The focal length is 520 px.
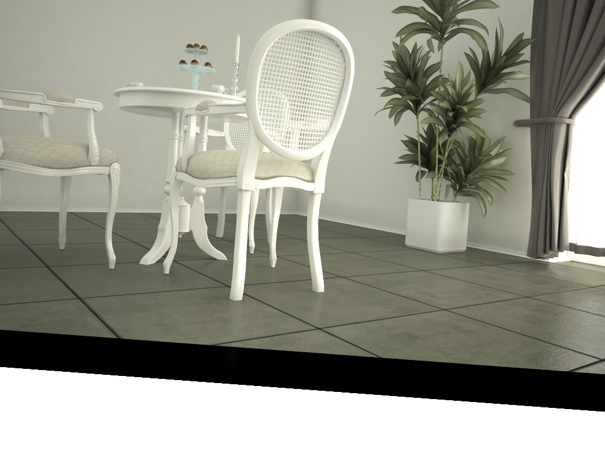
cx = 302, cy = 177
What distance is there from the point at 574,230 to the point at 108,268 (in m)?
2.88

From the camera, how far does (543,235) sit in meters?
3.26

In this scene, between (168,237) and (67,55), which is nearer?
(168,237)

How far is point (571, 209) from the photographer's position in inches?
136

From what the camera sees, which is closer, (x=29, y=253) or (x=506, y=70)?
(x=29, y=253)

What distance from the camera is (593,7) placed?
312 cm

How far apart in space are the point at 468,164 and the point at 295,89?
6.83ft

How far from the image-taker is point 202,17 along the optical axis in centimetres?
521

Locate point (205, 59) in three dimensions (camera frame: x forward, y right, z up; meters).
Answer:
(5.24, -0.98, 1.19)

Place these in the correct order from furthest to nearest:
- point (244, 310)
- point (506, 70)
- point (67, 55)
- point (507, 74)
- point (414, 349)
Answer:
point (67, 55), point (506, 70), point (507, 74), point (244, 310), point (414, 349)

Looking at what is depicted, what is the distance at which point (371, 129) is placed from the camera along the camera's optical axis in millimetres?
5068

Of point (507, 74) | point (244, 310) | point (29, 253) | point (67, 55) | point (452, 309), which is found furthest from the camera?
point (67, 55)

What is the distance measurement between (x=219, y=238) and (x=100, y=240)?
779mm

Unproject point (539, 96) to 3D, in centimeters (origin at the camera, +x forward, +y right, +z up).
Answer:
(351, 160, 55)

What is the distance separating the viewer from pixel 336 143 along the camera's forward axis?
5.48m

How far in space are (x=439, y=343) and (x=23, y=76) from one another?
4.07 meters

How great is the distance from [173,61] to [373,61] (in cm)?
194

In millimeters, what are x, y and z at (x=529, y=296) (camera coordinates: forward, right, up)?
(2387, 1040, -543)

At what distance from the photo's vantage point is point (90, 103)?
221 centimetres

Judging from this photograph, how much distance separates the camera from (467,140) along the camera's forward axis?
164 inches

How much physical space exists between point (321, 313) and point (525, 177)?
8.15 feet

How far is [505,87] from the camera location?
3.91 meters

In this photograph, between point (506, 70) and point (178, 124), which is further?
point (506, 70)
